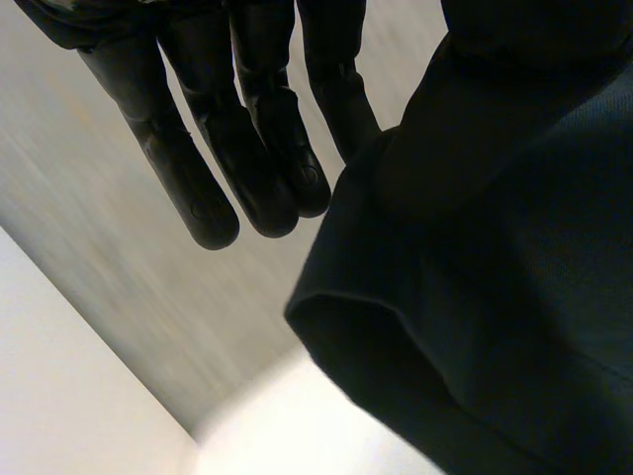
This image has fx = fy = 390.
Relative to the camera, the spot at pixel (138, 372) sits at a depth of 729mm.
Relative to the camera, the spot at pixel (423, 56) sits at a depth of 751mm.
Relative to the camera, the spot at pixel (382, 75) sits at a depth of 743mm.
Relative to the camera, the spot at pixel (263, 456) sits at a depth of 518mm.
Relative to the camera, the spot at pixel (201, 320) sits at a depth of 741mm.
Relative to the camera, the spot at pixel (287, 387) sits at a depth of 648mm.
